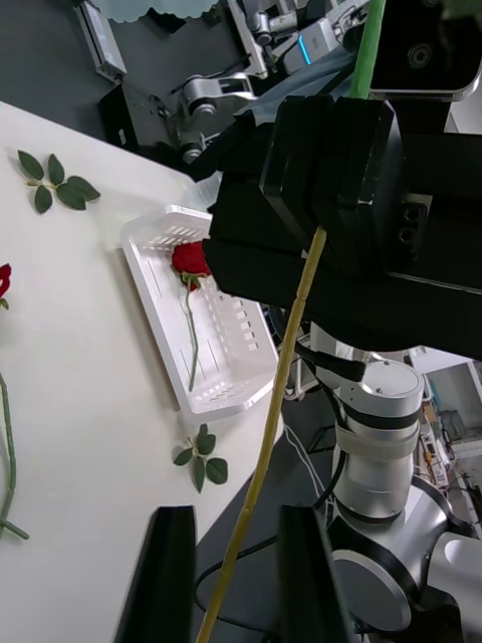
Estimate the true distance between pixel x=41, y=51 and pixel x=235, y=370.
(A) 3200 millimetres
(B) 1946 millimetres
B
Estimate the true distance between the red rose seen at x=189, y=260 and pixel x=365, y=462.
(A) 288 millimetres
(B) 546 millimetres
B
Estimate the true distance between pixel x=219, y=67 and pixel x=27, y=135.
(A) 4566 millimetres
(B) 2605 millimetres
A
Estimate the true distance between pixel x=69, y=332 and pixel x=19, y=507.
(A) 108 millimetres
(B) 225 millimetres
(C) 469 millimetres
B
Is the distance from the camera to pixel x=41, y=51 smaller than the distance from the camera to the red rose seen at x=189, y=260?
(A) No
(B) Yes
A
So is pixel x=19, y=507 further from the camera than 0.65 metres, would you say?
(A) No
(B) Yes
A
